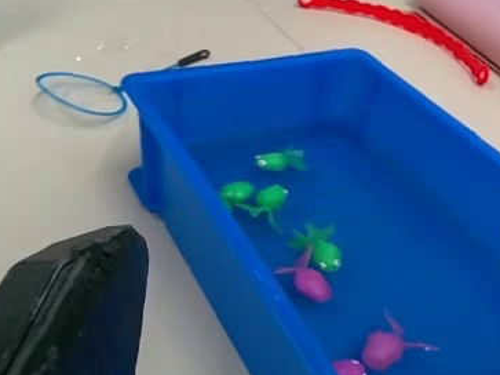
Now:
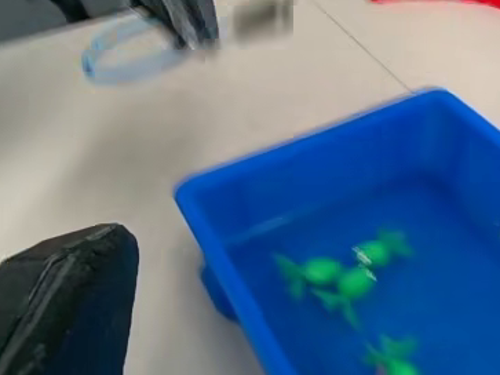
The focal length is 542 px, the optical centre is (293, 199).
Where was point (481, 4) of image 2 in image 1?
[393, 26]
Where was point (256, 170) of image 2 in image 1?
[199, 81]
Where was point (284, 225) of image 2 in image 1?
[214, 144]
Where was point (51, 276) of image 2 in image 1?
on the gripper
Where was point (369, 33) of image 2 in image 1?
[296, 29]
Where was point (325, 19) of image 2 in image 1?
[258, 13]
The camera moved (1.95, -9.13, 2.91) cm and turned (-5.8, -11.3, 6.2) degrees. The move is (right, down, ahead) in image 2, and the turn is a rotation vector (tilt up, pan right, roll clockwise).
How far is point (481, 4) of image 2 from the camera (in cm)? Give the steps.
Same point in image 1: (393, 26)
Lens distortion: small
Without the rotation = (393, 26) rotated by (5.8, 11.3, -6.2) degrees = (491, -66)
Disparity in y = -66 - 4 = -70 px
Pixels from centre = -66 - 199 = -265 px
Depth = (focal length × move down - pixels from centre × move ahead) / disparity = (542 × (-9.13) - (-265) × 2.91) / (-70) = (-4948.46 - (-771.15)) / (-70) = -4177.31 / (-70) = 59.7 cm
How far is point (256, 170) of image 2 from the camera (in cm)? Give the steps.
Same point in image 1: (199, 81)
Lens distortion: small
Without the rotation = (199, 81) rotated by (5.8, 11.3, -6.2) degrees = (290, 30)
Disparity in y = 30 - 170 = -140 px
Pixels from centre = 30 - 199 = -169 px
Depth = (focal length × move down - pixels from centre × move ahead) / disparity = (542 × (-9.13) - (-169) × 2.91) / (-140) = (-4948.46 - (-491.79)) / (-140) = -4456.67 / (-140) = 31.8 cm
